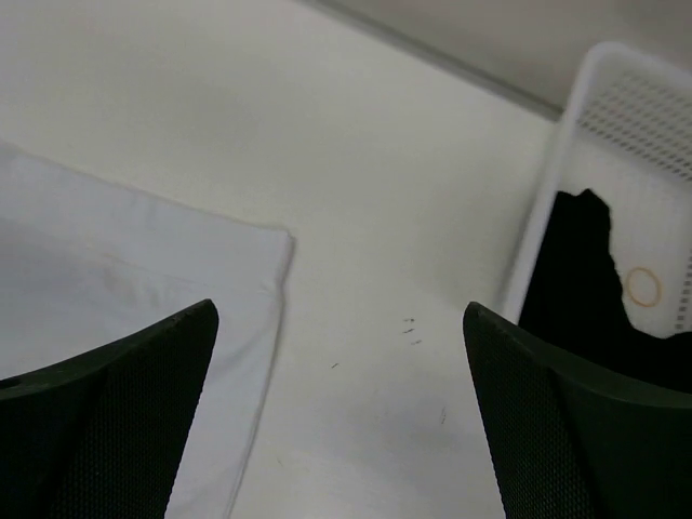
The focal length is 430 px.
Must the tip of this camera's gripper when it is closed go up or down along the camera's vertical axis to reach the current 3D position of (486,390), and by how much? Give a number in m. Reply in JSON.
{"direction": "down", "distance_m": 0.020}

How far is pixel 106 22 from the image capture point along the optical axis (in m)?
0.43

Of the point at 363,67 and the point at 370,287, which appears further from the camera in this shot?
the point at 363,67

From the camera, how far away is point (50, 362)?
365 millimetres

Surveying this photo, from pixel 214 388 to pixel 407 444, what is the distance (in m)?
0.19

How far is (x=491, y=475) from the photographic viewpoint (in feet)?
1.35

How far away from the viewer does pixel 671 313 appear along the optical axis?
1.550 feet

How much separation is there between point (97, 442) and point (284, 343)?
12.81 inches

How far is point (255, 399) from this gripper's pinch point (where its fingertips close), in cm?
27.7

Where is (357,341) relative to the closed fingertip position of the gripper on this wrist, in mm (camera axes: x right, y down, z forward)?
(8, 63, 266)

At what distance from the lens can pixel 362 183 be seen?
44.8 cm

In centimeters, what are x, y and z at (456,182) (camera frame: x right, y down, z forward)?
(11.1, -8.2, 46.7)

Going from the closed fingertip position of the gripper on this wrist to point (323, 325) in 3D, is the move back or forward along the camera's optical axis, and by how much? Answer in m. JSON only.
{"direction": "forward", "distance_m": 0.263}

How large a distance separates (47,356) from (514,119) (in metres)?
0.54

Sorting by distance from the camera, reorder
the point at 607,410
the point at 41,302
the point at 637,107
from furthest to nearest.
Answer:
the point at 637,107
the point at 41,302
the point at 607,410

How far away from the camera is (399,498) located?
15.50 inches

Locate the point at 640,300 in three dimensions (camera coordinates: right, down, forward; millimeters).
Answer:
(318, 49, 469)

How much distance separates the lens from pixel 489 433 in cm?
12.0

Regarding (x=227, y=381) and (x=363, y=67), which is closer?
(x=227, y=381)

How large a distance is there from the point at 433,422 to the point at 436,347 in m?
0.07

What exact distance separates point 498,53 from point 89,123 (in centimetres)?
43.9

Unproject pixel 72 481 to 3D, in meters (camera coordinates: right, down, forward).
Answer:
(-0.050, 0.040, 0.075)

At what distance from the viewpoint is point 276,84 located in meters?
0.45

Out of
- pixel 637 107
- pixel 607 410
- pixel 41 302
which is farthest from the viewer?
pixel 637 107

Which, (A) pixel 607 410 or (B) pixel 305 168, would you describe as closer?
(A) pixel 607 410

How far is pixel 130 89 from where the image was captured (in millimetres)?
425

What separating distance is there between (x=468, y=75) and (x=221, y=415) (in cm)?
45.5
